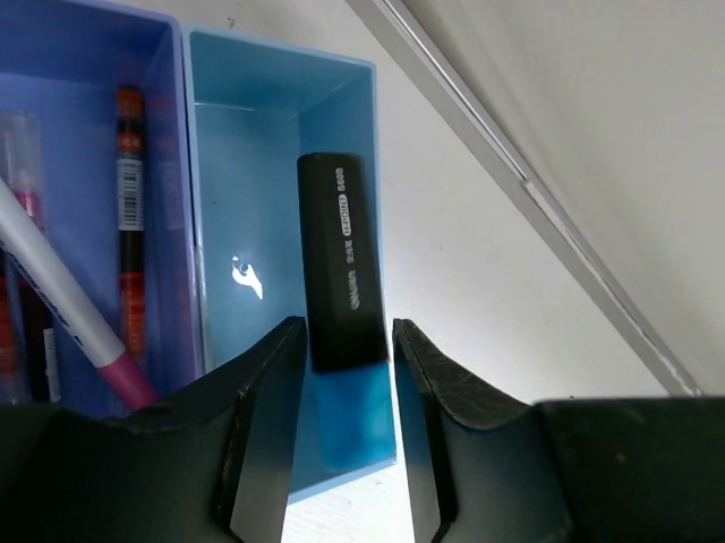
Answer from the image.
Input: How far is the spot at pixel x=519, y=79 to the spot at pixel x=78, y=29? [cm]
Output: About 27.0 cm, straight-line.
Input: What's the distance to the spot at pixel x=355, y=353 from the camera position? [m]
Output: 0.139 m, roughly.
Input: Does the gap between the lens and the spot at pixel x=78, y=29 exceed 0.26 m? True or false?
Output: false
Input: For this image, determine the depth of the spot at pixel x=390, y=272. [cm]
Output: Roughly 27.6 cm from the viewpoint.
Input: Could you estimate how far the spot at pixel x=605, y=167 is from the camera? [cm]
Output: I'd say 33.0 cm.
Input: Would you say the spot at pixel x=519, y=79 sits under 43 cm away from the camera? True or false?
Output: true
